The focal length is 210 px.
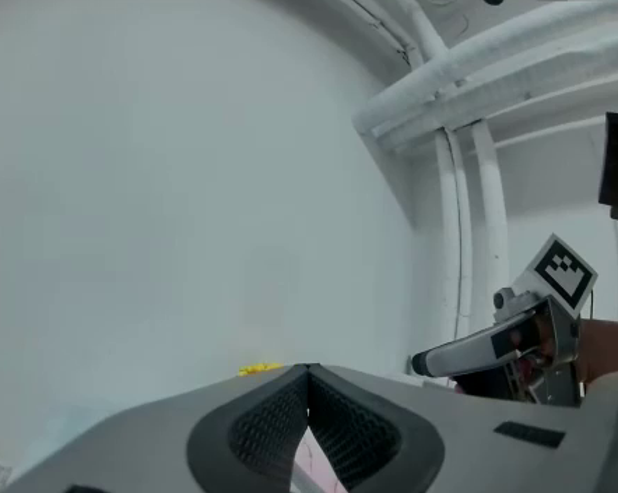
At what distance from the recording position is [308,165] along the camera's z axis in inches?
30.55

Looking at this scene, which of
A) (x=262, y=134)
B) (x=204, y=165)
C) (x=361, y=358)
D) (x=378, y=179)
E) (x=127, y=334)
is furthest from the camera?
(x=378, y=179)

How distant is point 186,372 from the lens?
461 millimetres

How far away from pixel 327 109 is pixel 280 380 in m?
1.060

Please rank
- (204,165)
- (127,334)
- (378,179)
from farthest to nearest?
(378,179)
(204,165)
(127,334)

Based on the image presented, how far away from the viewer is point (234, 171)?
2.002ft

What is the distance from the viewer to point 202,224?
541 millimetres

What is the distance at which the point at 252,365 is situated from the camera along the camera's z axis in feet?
1.854

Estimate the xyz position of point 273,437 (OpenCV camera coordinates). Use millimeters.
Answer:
(-15, 79, 67)

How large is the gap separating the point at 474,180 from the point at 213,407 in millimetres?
1223

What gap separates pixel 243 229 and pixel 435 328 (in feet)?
3.515

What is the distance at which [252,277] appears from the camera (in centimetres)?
60.5

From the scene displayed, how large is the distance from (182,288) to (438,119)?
1.206 m

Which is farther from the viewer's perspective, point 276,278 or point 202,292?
point 276,278

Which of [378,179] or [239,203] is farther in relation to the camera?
[378,179]

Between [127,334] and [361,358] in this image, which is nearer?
[127,334]

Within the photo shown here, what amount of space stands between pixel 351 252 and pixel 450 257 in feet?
1.408

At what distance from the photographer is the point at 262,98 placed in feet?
2.279

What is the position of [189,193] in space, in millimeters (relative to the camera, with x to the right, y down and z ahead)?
(-327, -150, 529)

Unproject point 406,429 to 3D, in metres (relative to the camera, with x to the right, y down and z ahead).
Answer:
(0.030, 0.055, 0.047)

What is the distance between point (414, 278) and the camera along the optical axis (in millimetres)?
1126

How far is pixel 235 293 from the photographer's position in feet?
1.872

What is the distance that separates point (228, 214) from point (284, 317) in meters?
0.363
